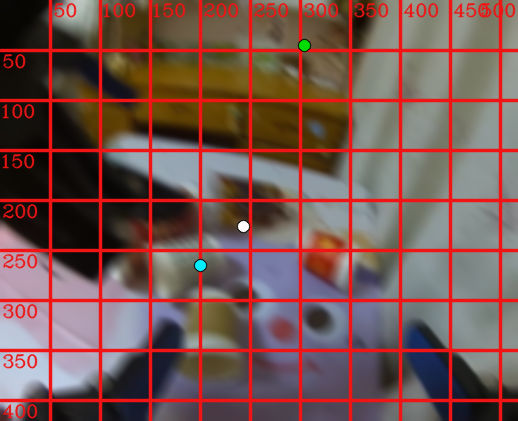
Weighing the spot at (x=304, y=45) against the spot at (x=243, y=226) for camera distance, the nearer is the spot at (x=243, y=226).
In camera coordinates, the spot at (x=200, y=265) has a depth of 0.361m.
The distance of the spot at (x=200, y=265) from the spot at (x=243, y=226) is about 0.139m.
